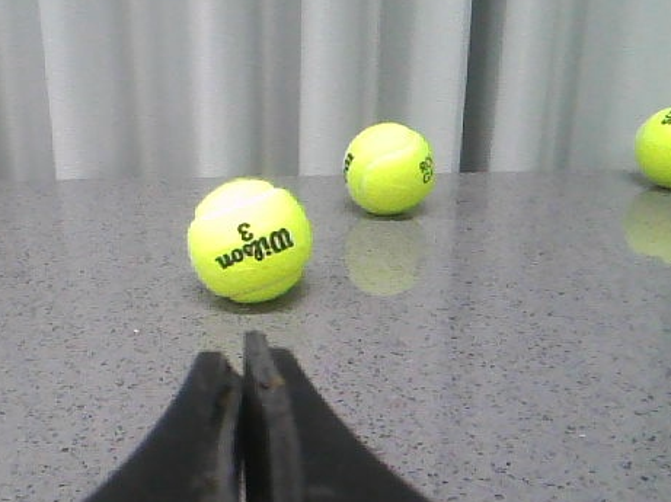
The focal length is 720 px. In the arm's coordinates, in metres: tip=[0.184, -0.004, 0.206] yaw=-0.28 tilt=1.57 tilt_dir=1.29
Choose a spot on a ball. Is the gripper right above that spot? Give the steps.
Ball: at (249, 236)
Where the gripper would land: below the picture
Gap right in the picture: about 0.007 m
Gap up in the picture: about 0.238 m
Picture right, in the arm's axes = (cos(yaw), sin(yaw)) = (cos(-0.28), sin(-0.28)) = (0.961, -0.276)
Picture up, in the arm's axes = (-sin(yaw), cos(yaw)) = (0.276, 0.961)
Move = gap right * picture right + gap up * picture up = 0.007 * (0.961, -0.276) + 0.238 * (0.276, 0.961) = (0.072, 0.227) m
Goal = tip + move = (0.184, -0.004) + (0.072, 0.227) = (0.256, 0.223) m
Distance to move = sqrt(0.072^2 + 0.227^2) = 0.238 m
Lined up (within 0.02 m)? 0.238 >= 0.02, so no
